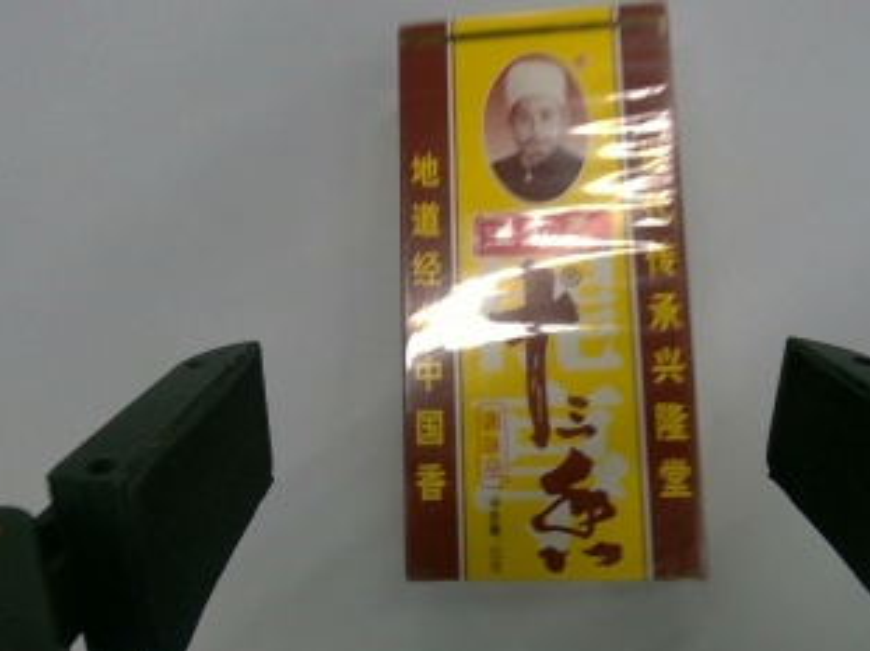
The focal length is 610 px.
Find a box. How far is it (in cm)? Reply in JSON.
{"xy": [552, 484], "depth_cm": 11.9}
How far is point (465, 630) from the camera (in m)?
0.14
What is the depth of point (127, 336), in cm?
15.7
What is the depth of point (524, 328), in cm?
12.3
